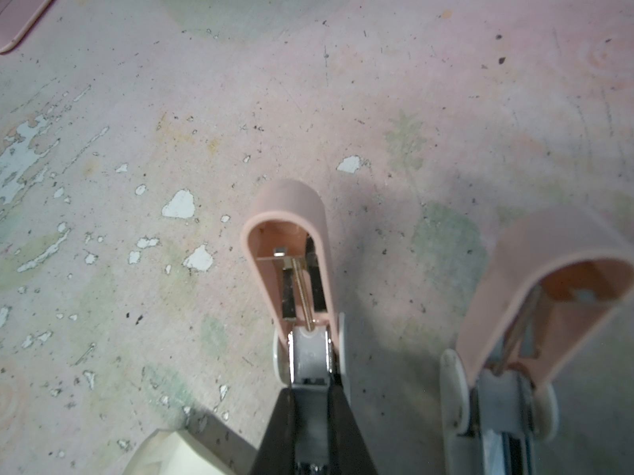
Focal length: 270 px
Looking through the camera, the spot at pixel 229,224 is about 0.15 m away.
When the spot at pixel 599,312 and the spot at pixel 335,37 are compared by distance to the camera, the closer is the spot at pixel 599,312.
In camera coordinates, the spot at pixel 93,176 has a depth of 0.17 m.
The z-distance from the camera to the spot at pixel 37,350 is 0.14 m.
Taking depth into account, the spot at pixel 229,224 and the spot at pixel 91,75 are 0.17 m apart.
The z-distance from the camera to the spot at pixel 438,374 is 0.11 m.
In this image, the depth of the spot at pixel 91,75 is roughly 0.20 m.
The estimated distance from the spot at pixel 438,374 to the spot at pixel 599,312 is 0.06 m.
